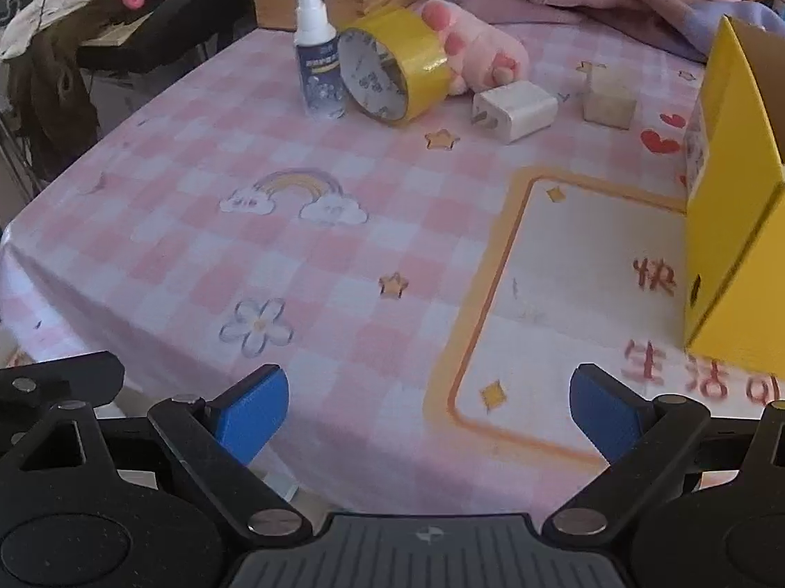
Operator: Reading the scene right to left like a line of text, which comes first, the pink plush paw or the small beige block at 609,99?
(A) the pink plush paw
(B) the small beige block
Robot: B
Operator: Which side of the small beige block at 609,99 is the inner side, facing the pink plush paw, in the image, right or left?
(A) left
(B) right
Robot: A
